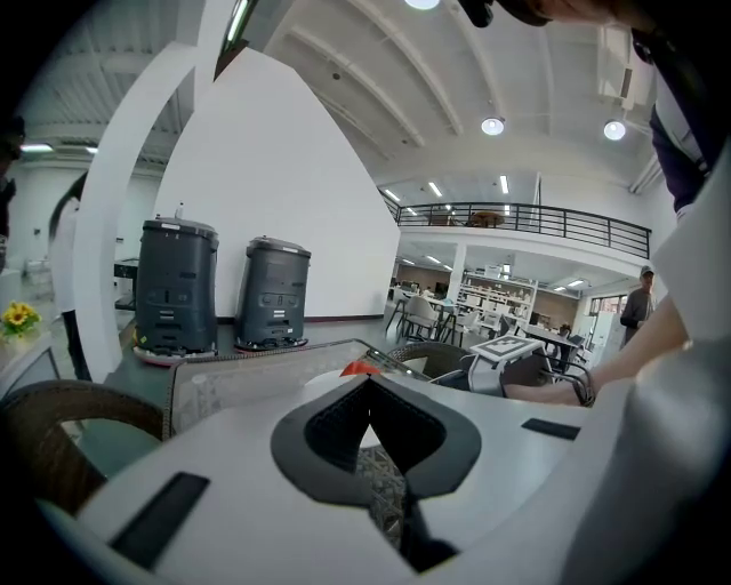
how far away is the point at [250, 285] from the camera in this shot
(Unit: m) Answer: Approx. 1.26 m
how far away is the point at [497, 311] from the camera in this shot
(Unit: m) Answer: Approx. 3.85 m
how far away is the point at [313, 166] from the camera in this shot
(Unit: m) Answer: Approx. 1.97 m
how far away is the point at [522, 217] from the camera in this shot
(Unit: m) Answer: Approx. 3.54 m
